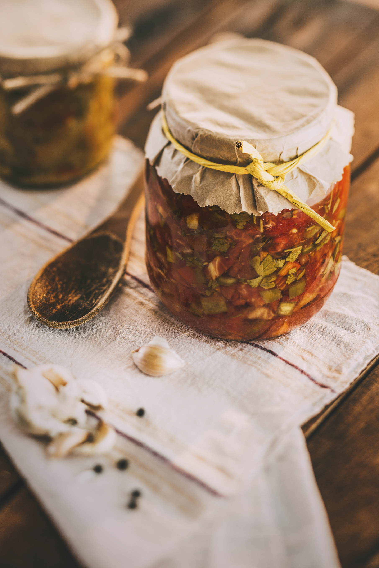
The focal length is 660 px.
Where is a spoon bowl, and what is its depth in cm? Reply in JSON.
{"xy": [87, 269], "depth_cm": 37.6}
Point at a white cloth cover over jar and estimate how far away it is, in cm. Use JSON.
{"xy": [252, 116], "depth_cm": 29.5}
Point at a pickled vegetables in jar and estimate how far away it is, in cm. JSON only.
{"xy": [248, 189], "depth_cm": 28.4}
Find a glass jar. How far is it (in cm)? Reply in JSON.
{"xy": [241, 261], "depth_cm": 30.1}
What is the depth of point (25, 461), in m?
0.301
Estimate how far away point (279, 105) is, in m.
0.300
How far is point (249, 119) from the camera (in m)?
0.293
